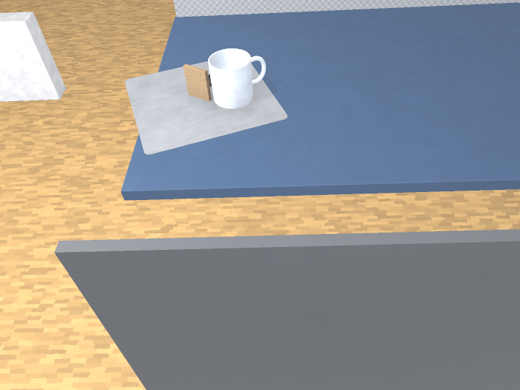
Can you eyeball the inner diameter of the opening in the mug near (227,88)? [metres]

0.089 meters.

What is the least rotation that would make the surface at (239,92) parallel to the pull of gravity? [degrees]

1 degree.

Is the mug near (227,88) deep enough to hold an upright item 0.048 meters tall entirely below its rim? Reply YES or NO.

YES.

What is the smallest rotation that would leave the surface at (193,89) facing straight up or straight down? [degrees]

90 degrees.

